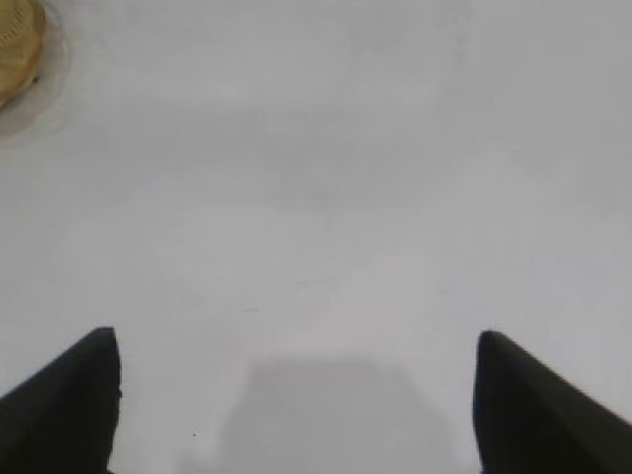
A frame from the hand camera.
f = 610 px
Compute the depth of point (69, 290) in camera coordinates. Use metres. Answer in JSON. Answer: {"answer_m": 0.342}
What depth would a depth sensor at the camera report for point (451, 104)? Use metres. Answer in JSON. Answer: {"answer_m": 0.363}
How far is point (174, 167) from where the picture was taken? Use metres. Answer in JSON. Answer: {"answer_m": 0.359}
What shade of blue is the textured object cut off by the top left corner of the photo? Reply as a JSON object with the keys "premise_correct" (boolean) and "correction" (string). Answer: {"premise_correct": false, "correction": "The textured object in the top left corner is golden brown, not blue."}
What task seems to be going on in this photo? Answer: The gripper seems to be moving over a mostly bare white surface with nothing in its grasp, but the exact task isn't clear.
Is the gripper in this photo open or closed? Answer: The gripper is open, with its two fingers wide apart.
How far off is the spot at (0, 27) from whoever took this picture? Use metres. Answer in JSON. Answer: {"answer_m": 0.366}
